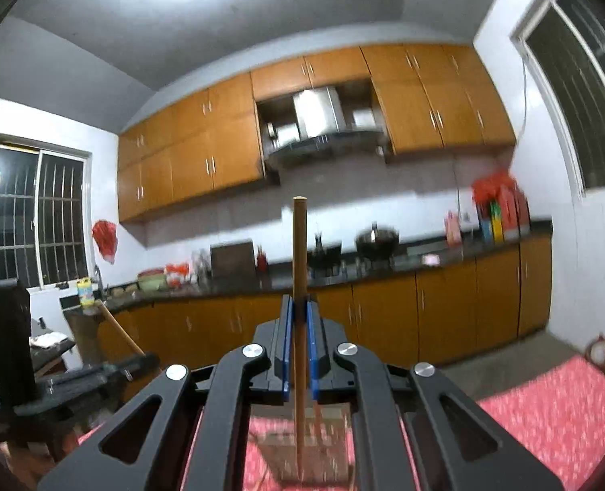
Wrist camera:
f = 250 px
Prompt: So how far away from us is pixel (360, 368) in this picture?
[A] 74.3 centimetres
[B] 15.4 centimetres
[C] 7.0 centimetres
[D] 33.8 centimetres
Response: [C] 7.0 centimetres

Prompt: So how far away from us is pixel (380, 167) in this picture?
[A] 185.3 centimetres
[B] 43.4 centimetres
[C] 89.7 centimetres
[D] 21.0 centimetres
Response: [A] 185.3 centimetres

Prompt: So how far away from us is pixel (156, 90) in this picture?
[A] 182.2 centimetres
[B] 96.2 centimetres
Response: [A] 182.2 centimetres

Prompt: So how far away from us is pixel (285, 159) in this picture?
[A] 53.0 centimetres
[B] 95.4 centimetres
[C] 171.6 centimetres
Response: [C] 171.6 centimetres

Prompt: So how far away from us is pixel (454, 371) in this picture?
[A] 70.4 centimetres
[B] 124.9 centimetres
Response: [B] 124.9 centimetres

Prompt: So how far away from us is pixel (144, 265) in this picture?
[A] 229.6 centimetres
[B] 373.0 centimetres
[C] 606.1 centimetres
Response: [A] 229.6 centimetres

